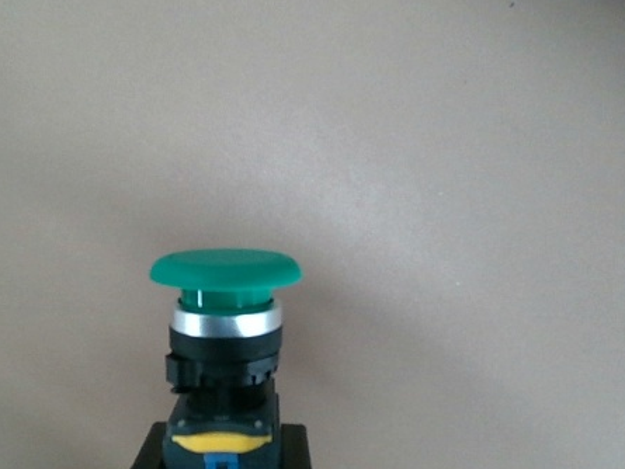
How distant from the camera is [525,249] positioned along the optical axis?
12.73 inches

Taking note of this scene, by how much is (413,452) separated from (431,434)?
0.016 meters

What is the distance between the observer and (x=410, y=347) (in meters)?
0.323

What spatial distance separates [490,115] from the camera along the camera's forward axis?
0.320 m

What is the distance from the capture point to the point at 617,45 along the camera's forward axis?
0.320 metres

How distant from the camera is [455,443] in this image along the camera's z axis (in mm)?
326

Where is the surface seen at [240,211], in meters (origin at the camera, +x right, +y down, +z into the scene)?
(-0.042, -0.013, 0.318)

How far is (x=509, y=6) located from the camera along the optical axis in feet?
1.043

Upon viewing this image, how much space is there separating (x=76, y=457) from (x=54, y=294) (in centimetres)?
10.3

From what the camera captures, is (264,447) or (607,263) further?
(607,263)

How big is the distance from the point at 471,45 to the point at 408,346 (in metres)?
0.175

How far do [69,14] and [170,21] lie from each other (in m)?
0.060

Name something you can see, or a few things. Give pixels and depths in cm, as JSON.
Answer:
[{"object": "button", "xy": [224, 329], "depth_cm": 13.1}]

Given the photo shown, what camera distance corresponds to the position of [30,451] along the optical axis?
0.319 metres

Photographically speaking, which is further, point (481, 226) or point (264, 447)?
point (481, 226)

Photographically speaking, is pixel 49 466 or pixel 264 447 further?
pixel 49 466

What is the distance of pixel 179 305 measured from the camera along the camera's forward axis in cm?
13.5

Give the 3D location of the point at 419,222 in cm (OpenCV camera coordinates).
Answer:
(6.1, -0.7, 32.1)
